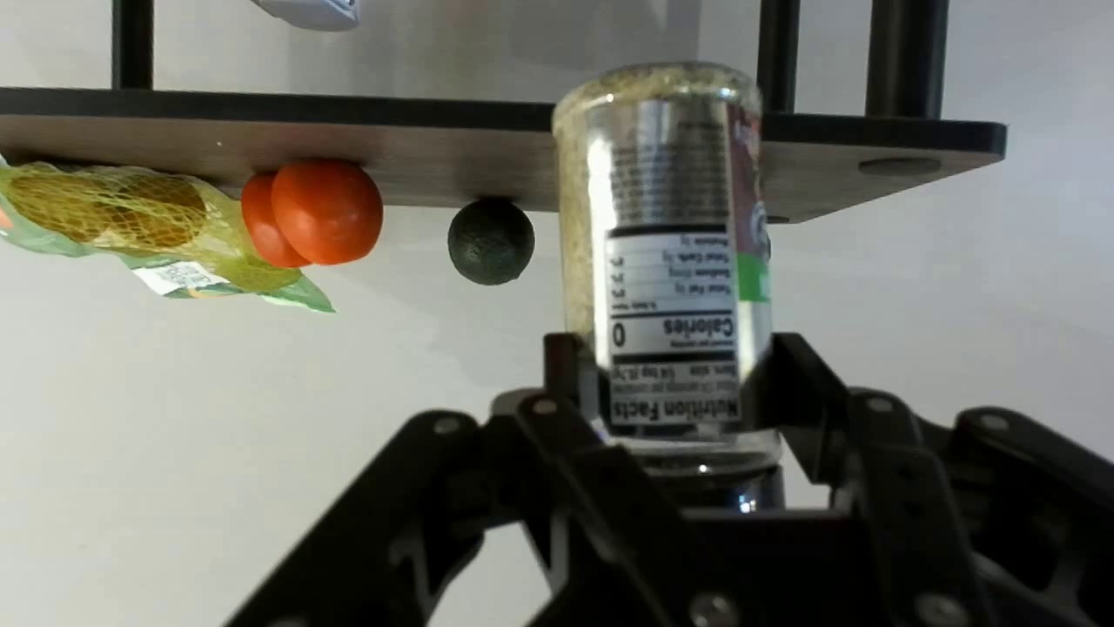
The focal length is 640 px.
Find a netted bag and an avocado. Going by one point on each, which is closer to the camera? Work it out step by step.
Netted bag: pixel (141, 214), depth: about 40.6 cm
Avocado: pixel (489, 229), depth: about 46.5 cm
Comparison: 40.6 < 46.5
Closer: netted bag
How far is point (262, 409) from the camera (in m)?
0.700
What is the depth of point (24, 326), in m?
0.701
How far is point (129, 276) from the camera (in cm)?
69.1
